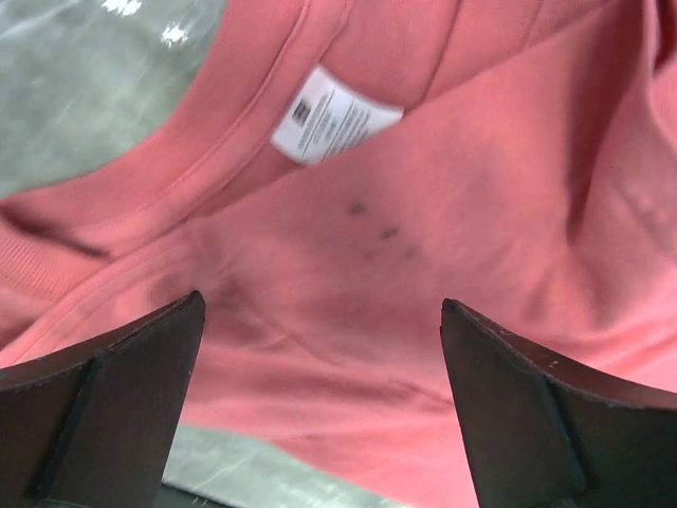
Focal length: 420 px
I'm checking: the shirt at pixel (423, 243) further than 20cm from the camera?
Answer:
No.
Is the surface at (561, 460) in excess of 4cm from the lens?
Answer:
Yes.
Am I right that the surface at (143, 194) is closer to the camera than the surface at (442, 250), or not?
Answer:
Yes.
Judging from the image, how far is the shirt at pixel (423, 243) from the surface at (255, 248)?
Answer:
Around 6.2cm.
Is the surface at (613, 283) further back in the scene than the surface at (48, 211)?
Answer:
Yes.
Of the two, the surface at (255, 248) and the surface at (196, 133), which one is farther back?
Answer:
The surface at (255, 248), I'd say.
